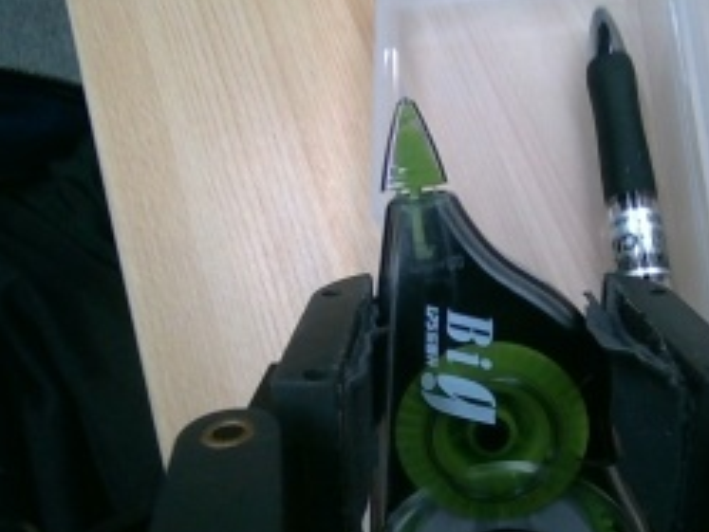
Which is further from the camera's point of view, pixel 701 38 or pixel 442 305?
pixel 701 38

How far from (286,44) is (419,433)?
5.26 inches

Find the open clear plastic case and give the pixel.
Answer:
(699,152)

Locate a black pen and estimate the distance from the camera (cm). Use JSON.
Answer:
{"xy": [622, 152], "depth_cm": 13.7}

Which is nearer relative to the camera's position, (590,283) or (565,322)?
(565,322)

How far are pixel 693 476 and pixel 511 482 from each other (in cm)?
2.5

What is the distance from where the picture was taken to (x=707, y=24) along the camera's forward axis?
0.15 meters

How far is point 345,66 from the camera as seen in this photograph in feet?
0.57

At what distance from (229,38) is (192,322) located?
85mm

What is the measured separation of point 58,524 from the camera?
175 millimetres

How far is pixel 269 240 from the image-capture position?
164 mm

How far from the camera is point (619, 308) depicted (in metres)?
0.09

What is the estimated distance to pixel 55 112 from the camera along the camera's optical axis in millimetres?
313

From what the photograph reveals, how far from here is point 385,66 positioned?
0.17m

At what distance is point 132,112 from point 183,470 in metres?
0.15

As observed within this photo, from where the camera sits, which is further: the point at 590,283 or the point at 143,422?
the point at 143,422

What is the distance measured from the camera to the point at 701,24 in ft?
0.50

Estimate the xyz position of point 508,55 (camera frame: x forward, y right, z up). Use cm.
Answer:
(16.4, 4.2, 5.7)

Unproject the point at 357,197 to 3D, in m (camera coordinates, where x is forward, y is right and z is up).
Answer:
(0.162, 0.001, 0.018)
